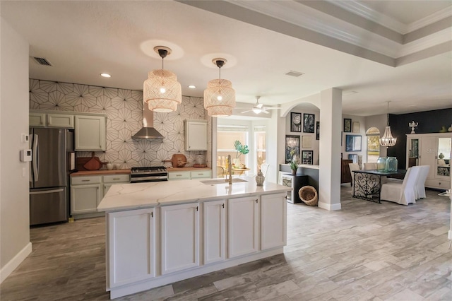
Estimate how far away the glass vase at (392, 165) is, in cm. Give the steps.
Endpoints: (391, 156), (391, 171)
True size ≈ 39.2 cm
Size in the image = 171 - 156 = 15 px
Focal length ≈ 210 px
Distance from the camera = focal length × true size / size in the image = 210 × 39.2 / 15 = 548.8 cm
